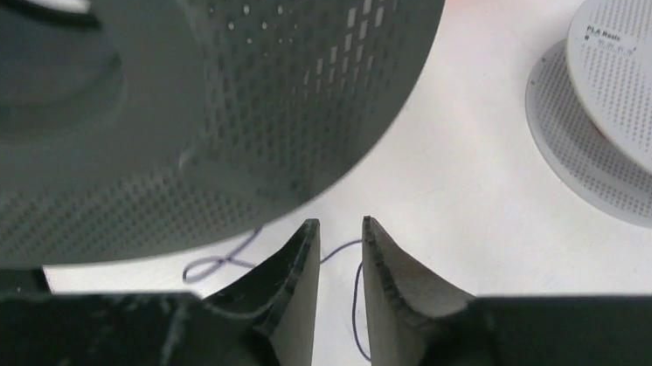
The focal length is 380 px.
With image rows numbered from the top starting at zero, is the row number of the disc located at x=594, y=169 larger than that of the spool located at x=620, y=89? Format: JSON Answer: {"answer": "yes"}
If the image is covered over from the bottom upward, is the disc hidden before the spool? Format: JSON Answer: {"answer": "yes"}
